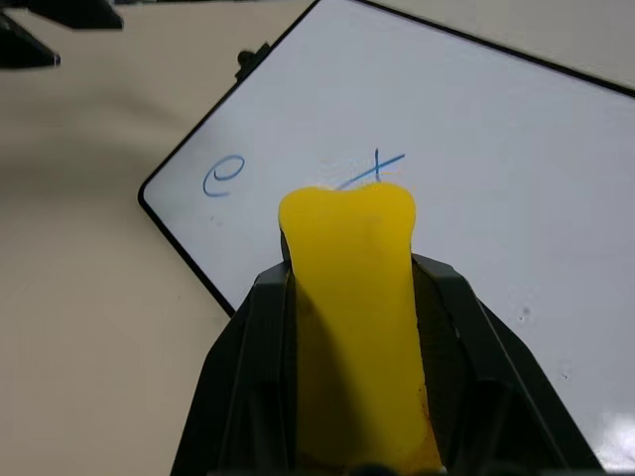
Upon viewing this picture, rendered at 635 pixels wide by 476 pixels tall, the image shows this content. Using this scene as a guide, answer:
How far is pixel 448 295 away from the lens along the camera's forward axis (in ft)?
0.247

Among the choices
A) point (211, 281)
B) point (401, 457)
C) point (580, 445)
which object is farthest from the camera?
point (211, 281)

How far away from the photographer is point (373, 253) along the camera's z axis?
3.70 inches

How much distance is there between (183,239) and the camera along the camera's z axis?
0.228 metres

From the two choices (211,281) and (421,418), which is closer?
(421,418)

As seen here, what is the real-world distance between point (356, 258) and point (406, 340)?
0.022 m

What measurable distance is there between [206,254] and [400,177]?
0.369 feet

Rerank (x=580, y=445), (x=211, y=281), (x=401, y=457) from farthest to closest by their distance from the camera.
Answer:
(x=211, y=281)
(x=401, y=457)
(x=580, y=445)

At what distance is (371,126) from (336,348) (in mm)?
154

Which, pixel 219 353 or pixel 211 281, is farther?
pixel 211 281

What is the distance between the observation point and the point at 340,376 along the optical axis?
0.280 feet

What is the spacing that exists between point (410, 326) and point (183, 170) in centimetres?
20.1

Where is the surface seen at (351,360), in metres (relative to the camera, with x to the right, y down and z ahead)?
(0.009, 0.027, 0.086)

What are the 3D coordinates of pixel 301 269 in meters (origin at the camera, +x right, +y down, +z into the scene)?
(-0.003, 0.007, 0.093)

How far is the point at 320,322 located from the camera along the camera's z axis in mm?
89

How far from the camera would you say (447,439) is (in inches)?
2.74

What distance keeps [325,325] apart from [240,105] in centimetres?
19.9

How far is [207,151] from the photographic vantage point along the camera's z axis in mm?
246

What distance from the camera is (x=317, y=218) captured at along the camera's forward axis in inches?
3.85

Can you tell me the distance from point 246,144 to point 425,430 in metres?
0.195

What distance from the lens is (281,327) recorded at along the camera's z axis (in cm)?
6.9

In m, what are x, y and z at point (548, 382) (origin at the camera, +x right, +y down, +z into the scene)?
(0.038, 0.023, 0.062)
